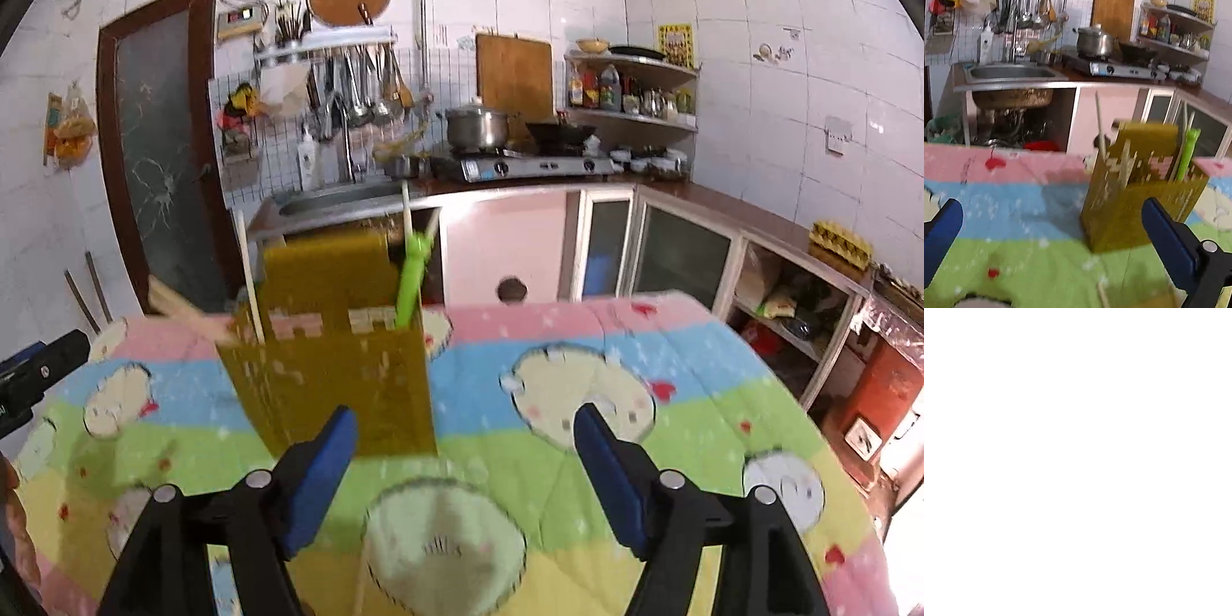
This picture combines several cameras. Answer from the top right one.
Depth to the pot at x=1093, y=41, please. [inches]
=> 48.0 inches
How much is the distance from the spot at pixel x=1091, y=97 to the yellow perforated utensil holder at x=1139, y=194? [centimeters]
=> 105.8 centimeters
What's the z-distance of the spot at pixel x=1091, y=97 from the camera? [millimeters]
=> 1228 millimeters
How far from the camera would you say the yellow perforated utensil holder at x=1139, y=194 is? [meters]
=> 0.235 meters
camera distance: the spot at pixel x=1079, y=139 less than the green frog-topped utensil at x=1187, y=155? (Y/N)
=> N
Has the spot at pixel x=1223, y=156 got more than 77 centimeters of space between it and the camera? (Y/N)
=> Y
